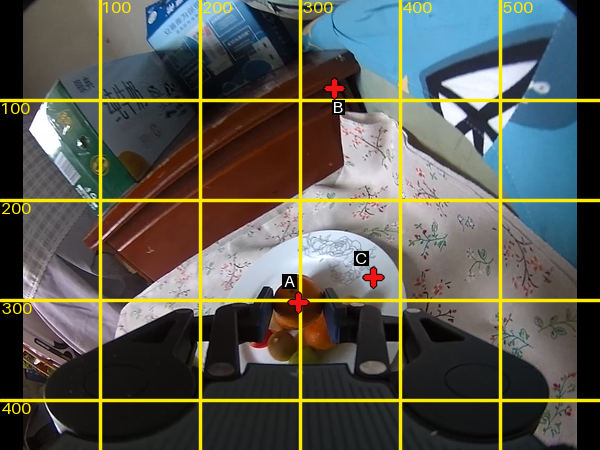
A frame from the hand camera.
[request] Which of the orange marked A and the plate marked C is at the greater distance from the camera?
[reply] Between the orange marked A and the plate marked C, the more distant from the lens is the plate.
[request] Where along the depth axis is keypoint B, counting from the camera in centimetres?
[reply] From the lens, keypoint B is about 28.2 centimetres away.
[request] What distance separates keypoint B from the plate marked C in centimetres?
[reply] The 3D distance between keypoint B and the plate marked C comes to 22.7 centimetres.
